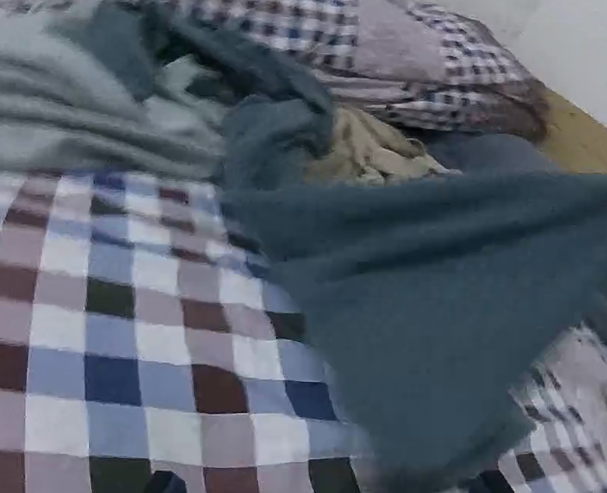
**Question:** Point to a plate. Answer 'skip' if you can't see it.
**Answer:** skip

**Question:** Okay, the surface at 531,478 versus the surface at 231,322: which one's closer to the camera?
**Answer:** The surface at 231,322 sits closer.

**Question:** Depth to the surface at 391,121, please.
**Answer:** Its depth is about 111.1cm.

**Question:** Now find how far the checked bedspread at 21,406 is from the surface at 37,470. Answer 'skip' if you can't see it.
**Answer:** 2.8cm

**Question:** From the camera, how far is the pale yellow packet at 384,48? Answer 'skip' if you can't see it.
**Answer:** skip

